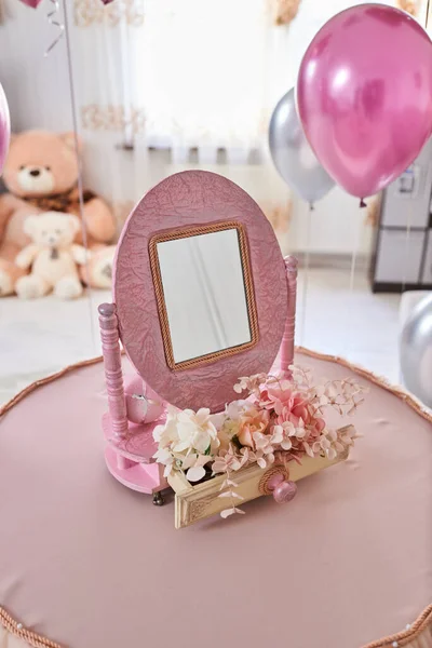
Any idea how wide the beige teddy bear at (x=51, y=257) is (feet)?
about 1.2ft
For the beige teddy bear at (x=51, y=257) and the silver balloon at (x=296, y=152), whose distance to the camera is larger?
the beige teddy bear
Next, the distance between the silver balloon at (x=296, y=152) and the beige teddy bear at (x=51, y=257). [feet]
about 4.7ft
